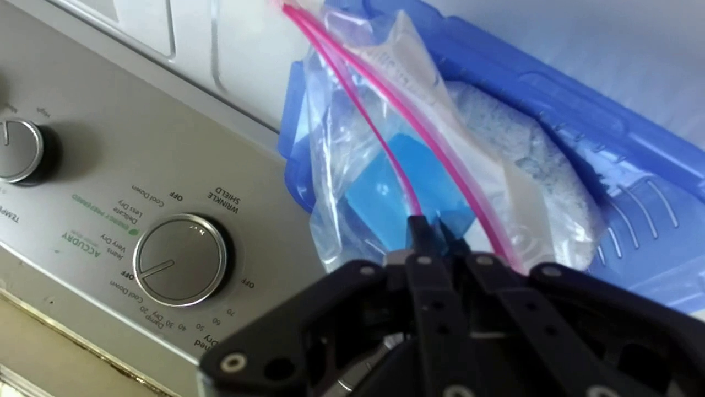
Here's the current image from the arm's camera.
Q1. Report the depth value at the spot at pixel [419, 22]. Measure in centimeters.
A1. About 17.5 cm

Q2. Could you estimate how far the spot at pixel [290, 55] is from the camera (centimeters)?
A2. About 28.3 cm

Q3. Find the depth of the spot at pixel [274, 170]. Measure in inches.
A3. About 13.1 in

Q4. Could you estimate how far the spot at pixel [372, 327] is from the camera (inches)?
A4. About 4.8 in

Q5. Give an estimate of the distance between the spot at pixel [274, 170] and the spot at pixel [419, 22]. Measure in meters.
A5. About 0.191 m

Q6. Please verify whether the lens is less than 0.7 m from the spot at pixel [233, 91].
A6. Yes

